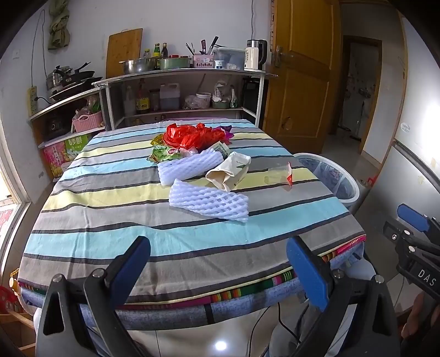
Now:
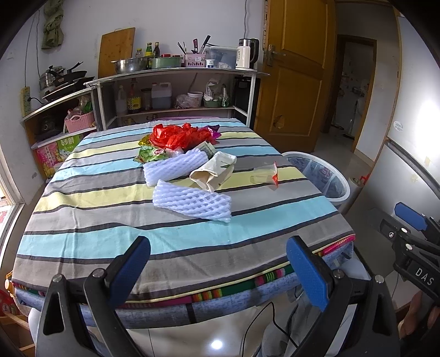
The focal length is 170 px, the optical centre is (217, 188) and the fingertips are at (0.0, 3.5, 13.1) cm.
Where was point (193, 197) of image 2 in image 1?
[210, 197]
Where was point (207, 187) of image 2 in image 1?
[223, 187]
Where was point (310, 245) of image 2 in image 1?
[324, 245]
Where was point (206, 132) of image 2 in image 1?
[220, 133]
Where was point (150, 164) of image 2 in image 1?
[165, 163]
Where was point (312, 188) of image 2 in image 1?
[324, 189]
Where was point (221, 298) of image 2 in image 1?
[240, 298]
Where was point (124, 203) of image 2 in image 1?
[137, 202]
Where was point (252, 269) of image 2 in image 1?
[270, 269]
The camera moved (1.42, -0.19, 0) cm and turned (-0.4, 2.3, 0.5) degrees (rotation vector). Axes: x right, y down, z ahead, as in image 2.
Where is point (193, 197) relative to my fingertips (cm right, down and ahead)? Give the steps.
Match in image 1: (210, 197)
Lens distortion: too large to triangulate
Depth by eye ≈ 21.8 cm
Right of the camera = (x - centre x) * depth / focal length = (193 - 217) * 21.8 / 170 = -3.1 cm
Down from the camera = (y - centre y) * depth / focal length = (197 - 188) * 21.8 / 170 = 1.2 cm
Offset = (right, down, depth) - fingertips = (-3.1, 1.2, 21.8) - (0.0, 3.5, 13.1) = (-3.1, -2.3, 8.7) cm
Between the fingers? no
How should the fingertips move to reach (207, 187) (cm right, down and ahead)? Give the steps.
Match in image 1: (223, 187)
Lens distortion: small
With the camera's turn undone = (223, 187) rotated by (0.4, -2.3, -0.5) degrees = (216, 186)
Shift in x = 216 - 207 = 9 px, too small to triangulate
Depth by eye ≈ 26.4 cm
Right of the camera = (x - centre x) * depth / focal length = (207 - 217) * 26.4 / 170 = -1.6 cm
Down from the camera = (y - centre y) * depth / focal length = (187 - 188) * 26.4 / 170 = -0.2 cm
Offset = (right, down, depth) - fingertips = (-1.6, -0.2, 26.4) - (0.0, 3.5, 13.1) = (-1.6, -3.7, 13.3) cm
Between the fingers? no
